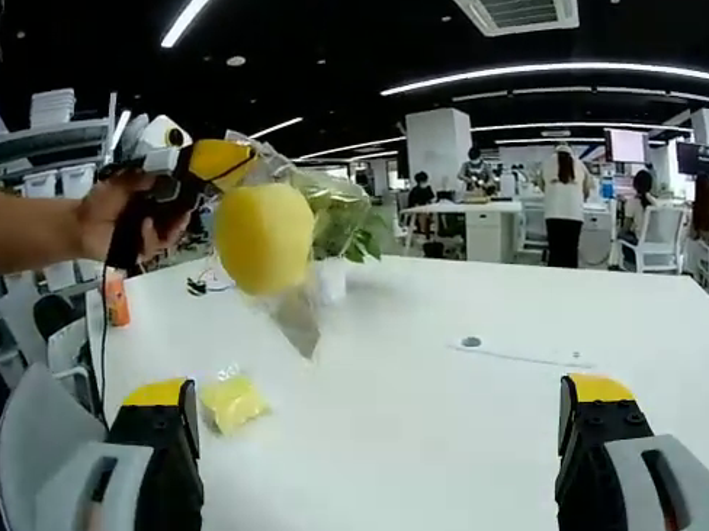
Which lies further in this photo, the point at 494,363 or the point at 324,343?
the point at 324,343

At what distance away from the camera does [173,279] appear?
4.229 ft

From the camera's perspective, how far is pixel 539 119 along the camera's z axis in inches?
190.88

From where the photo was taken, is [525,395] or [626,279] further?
[626,279]

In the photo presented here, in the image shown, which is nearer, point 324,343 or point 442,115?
point 324,343

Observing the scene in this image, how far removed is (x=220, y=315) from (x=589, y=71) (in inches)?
198.46

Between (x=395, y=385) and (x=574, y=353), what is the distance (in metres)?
0.34

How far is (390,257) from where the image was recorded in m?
1.29

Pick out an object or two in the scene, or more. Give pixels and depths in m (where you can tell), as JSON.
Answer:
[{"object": "potted green plant", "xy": [343, 218]}, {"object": "clear bag", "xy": [301, 312]}, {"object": "smaller yellow block", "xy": [234, 404], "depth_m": 0.386}, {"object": "round yellow silicone block", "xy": [263, 237], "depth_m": 0.183}, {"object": "small round fitting", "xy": [471, 341], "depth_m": 0.560}, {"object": "white table", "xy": [420, 457], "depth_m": 0.312}]

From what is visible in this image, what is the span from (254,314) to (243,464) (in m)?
0.54

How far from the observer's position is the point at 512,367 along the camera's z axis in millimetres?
450

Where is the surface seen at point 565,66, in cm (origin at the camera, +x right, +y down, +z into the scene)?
(250.4, -239.0, 242.2)

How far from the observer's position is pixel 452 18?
81.31 inches

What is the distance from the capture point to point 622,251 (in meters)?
1.79

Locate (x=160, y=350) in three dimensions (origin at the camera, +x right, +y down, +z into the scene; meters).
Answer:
(-0.473, 0.211, 0.615)

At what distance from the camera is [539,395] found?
367 mm

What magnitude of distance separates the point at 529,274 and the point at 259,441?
0.90 meters

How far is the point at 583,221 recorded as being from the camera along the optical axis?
2.07m
